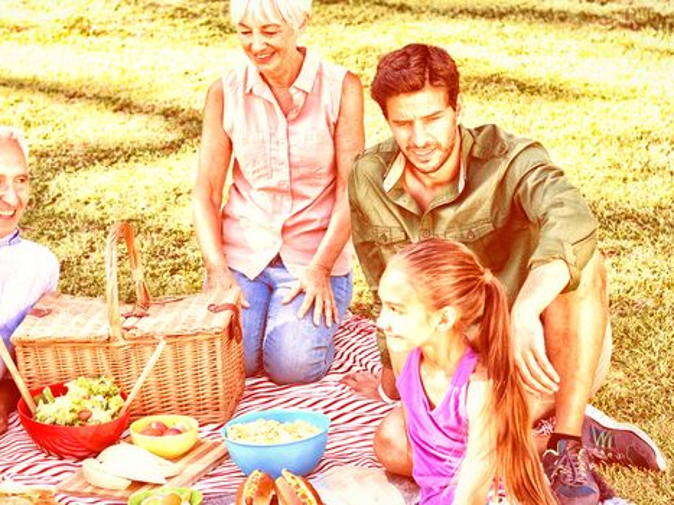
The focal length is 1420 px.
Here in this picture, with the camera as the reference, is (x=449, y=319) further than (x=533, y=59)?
No

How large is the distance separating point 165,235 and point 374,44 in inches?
159

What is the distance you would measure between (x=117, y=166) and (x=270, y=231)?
3916 mm

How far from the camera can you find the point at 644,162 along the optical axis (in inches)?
357

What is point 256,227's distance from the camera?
577 cm

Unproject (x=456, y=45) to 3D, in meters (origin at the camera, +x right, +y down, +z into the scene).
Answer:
(0.97, -1.68, 11.60)

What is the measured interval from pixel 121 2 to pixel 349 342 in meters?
7.62

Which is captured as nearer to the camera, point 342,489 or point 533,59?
point 342,489

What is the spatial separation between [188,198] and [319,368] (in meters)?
3.33

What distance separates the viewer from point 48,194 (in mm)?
8905

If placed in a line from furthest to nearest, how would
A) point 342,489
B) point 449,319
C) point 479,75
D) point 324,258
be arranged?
point 479,75 → point 324,258 → point 342,489 → point 449,319

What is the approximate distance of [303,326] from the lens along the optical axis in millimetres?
5514

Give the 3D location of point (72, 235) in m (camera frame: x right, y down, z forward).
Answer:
(-1.52, -0.10, 8.09)

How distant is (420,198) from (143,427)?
1223mm

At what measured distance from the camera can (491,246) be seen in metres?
4.79

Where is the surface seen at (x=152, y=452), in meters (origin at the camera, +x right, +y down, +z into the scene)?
(-0.62, 0.67, 4.72)

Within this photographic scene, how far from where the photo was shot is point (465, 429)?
3.88m

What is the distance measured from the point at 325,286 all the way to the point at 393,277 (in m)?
1.77

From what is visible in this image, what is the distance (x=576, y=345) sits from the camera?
4.45m

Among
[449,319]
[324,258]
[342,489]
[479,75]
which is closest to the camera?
[449,319]

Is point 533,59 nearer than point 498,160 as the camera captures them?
No

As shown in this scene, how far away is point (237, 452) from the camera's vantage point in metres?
4.53

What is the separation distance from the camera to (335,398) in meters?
5.45
